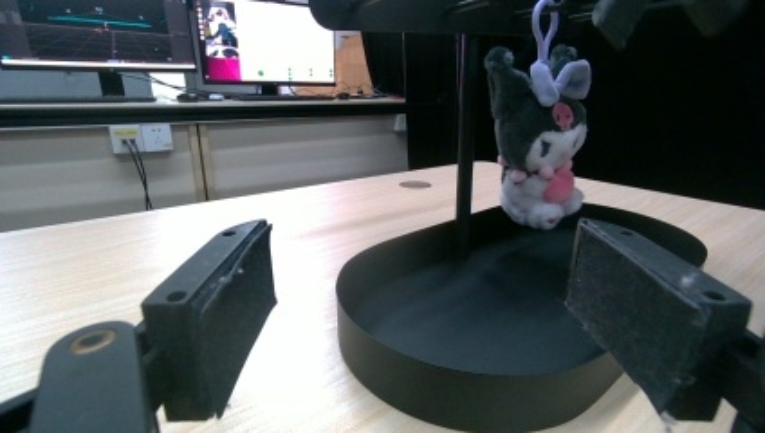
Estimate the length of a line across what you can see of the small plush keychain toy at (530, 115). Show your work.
True size ≈ 5.8 cm
Endpoints: (494, 120), (584, 110)
Apparent size = √((584 - 494)² + (120 - 110)²) = 91 px
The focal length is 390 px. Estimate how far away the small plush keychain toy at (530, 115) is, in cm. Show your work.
Depth = focal length × true size / apparent size = 390 × 5.8 / 91 = 24.9 cm
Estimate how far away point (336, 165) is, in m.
1.666
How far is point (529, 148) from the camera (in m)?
0.265
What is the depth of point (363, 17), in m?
0.229
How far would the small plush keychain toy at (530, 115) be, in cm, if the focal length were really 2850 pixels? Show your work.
Depth = focal length × true size / apparent size = 2850 × 5.8 / 91 = 181.6 cm
